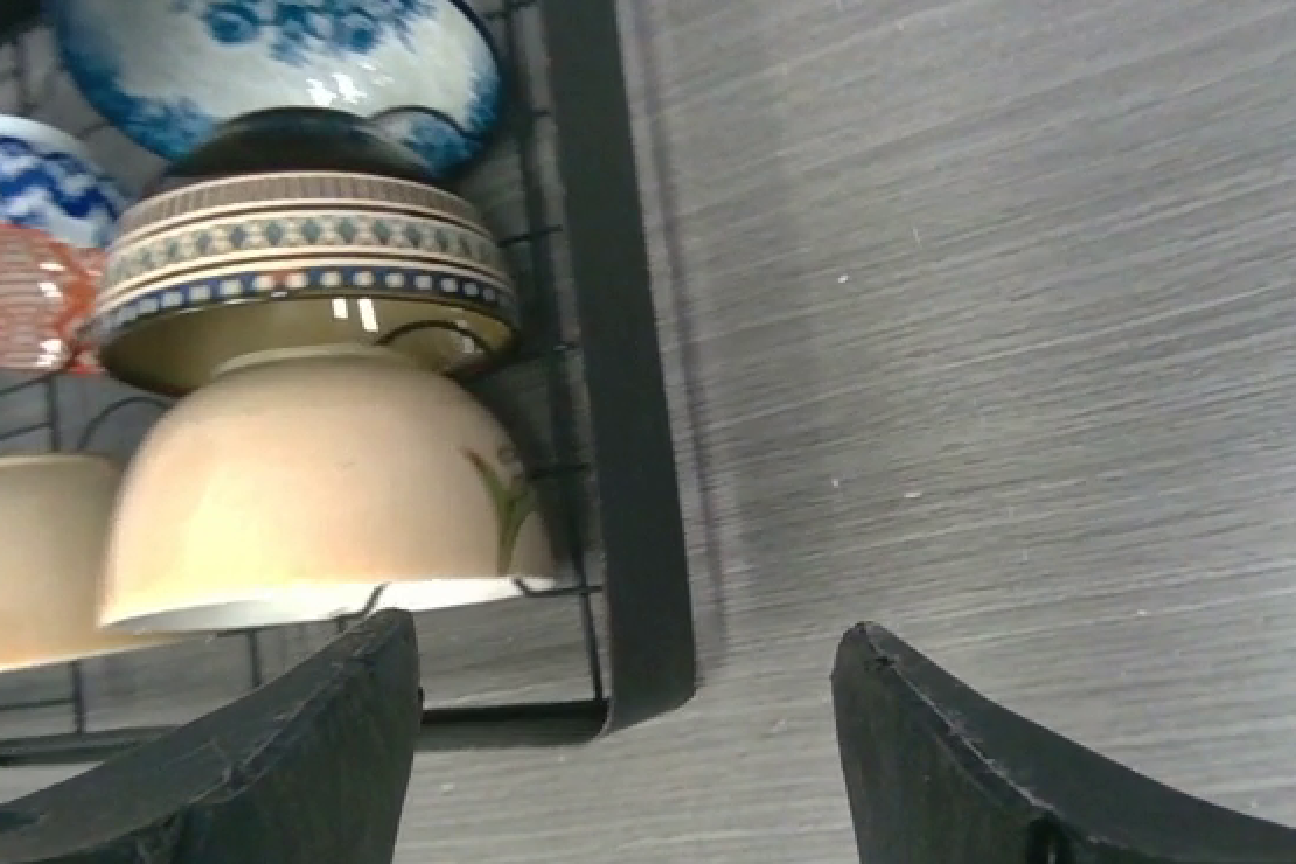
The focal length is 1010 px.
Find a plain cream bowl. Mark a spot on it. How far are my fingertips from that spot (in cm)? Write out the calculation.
Where the fingertips would meet: at (623, 644), depth ≈ 14.9 cm
Plain cream bowl: at (323, 491), depth ≈ 22.0 cm
Forward = object depth − fingertip depth = 22.0 − 14.9 = 7.1 cm
Right of the fingertips ≈ -6.7 cm
Down from the fingertips ≈ -2.5 cm
Distance = √(forward² + right² + down²) = √(7.1² + (-6.7)² + (-2.5)²) = 10.1 cm
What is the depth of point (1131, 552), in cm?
25.5
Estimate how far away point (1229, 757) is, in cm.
24.6
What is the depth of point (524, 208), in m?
0.326
